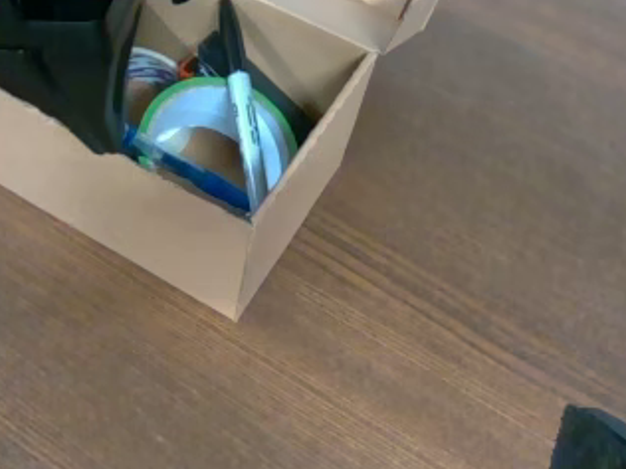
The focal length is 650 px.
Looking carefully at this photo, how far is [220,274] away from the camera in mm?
325

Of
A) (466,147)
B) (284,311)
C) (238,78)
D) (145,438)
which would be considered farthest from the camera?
(466,147)

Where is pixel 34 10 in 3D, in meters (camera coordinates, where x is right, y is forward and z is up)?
(-0.084, 0.184, 0.068)

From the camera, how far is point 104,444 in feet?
1.031

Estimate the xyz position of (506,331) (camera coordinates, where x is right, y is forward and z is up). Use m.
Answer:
(0.111, 0.387, -0.056)

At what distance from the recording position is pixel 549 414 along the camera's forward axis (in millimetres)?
365

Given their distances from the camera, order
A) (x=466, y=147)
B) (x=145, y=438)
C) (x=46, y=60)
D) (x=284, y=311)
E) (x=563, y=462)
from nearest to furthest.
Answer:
(x=563, y=462) → (x=46, y=60) → (x=145, y=438) → (x=284, y=311) → (x=466, y=147)

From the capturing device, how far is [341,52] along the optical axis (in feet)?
1.166

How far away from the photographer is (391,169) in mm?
435

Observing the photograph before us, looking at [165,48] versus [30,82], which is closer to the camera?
[30,82]

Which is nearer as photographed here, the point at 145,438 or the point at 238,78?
the point at 145,438

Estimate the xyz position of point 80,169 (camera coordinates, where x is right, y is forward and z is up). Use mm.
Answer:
(-117, 312, 33)

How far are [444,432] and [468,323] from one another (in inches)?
2.62

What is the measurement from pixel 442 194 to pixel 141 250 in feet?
0.656

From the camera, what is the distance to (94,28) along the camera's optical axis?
0.185 meters

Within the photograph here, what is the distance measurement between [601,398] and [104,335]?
0.276 m

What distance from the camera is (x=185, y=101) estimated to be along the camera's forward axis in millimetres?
343

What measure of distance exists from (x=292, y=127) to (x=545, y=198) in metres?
0.180

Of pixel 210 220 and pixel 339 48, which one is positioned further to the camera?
pixel 339 48

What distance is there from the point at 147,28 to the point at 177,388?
0.777 ft

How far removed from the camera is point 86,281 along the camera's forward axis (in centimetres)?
35.6

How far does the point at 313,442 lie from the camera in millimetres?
334

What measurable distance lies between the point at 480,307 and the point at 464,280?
1.9cm
